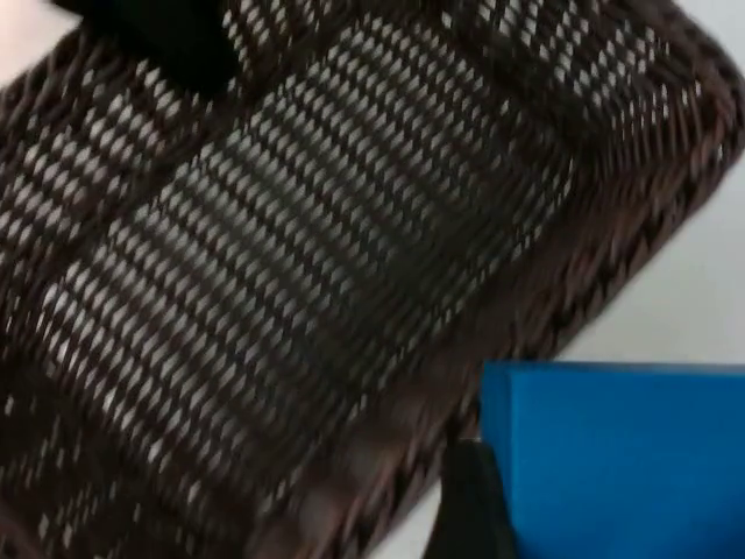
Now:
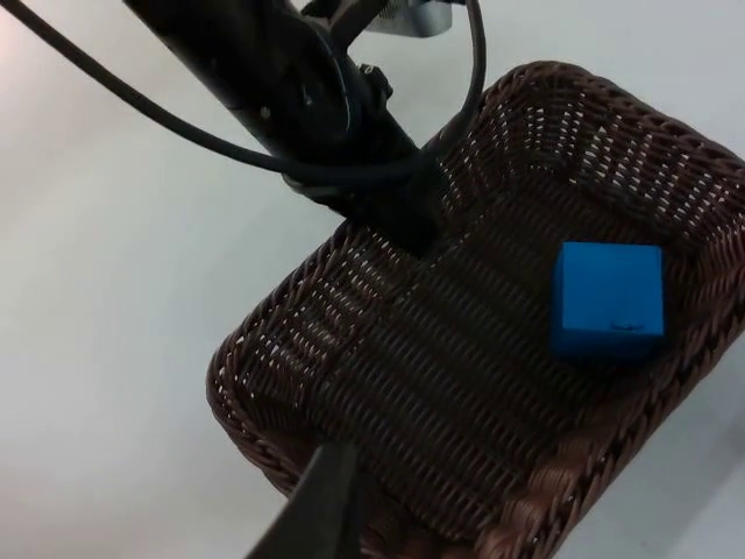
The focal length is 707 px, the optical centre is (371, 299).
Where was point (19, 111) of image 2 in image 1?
out of view
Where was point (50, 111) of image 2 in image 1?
out of view
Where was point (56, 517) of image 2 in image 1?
out of view
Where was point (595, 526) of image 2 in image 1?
out of view
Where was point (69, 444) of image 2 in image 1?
out of view
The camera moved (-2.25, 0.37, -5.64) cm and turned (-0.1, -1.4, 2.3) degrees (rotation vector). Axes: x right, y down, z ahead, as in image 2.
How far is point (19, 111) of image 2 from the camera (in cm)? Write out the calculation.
In image 1: out of view, so can't triangulate
Depth ≈ 55.6 cm
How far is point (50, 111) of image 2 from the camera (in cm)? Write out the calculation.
In image 1: out of view, so can't triangulate
Depth ≈ 55.2 cm
